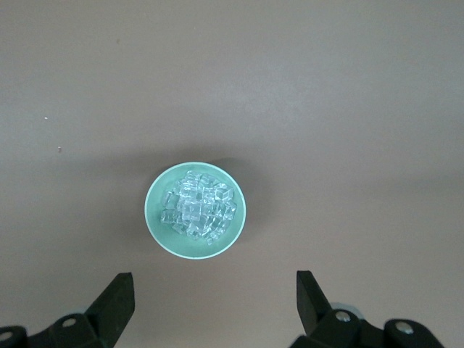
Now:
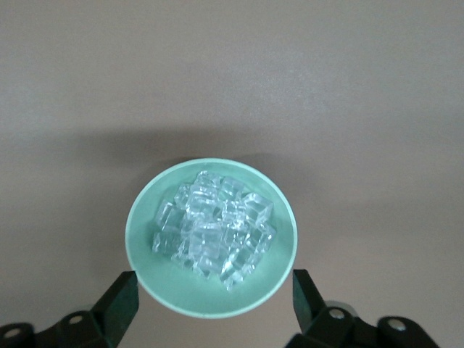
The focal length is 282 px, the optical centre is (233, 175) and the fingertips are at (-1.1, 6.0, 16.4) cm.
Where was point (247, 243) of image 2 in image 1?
[219, 214]
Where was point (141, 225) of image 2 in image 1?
[153, 206]
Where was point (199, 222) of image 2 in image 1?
[188, 202]
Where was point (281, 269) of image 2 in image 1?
[238, 228]
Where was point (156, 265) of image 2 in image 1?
[163, 231]
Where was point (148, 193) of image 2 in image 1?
[155, 186]
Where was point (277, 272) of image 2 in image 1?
[236, 229]
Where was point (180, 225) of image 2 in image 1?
[177, 205]
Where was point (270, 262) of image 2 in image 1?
[234, 224]
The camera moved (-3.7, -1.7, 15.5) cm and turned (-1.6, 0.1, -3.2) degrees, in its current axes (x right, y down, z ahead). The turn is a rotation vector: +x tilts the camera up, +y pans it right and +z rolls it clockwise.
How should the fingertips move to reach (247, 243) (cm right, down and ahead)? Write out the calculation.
Same point in image 1: (219, 214)
Lens distortion: small
Without the rotation = (219, 214) rotated by (1.6, -0.1, 3.2) degrees = (217, 205)
Disparity in y = 205 − 243 = -38 px
Pixels from centre = 205 − 175 = 30 px
Depth = (focal length × move down − pixels from centre × move ahead) ÷ disparity = (282 × (-1.7) − 30 × 15.5) ÷ (-38) = (-479.4 − 465) ÷ (-38) = -944.4 ÷ (-38) = 24.9 cm
Right of the camera = (x − centre x) × depth ÷ focal length = (247 − 233) × 24.9 ÷ 282 = 1.2 cm
Down from the camera = (y − centre y) × depth ÷ focal length = (243 − 175) × 24.9 ÷ 282 = 6.0 cm
Offset = (right, down, depth) − fingertips = (1.2, 6.0, 24.9) − (-1.1, 6.0, 16.4) = (2.3, 0.0, 8.5) cm
Between the fingers? no
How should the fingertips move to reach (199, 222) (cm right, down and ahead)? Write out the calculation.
Same point in image 1: (188, 202)
Lens distortion: small
Without the rotation = (188, 202) rotated by (1.6, -0.1, 3.2) degrees = (186, 192)
Disparity in y = 192 − 222 = -30 px
Pixels from centre = 192 − 175 = 17 px
Depth = (focal length × move down − pixels from centre × move ahead) ÷ disparity = (282 × (-1.7) − 17 × 15.5) ÷ (-30) = (-479.4 − 263.5) ÷ (-30) = -742.9 ÷ (-30) = 24.8 cm
Right of the camera = (x − centre x) × depth ÷ focal length = (199 − 233) × 24.8 ÷ 282 = -3.0 cm
Down from the camera = (y − centre y) × depth ÷ focal length = (222 − 175) × 24.8 ÷ 282 = 4.1 cm
Offset = (right, down, depth) − fingertips = (-3.0, 4.1, 24.8) − (-1.1, 6.0, 16.4) = (-1.9, -1.9, 8.4) cm
Between the fingers? no
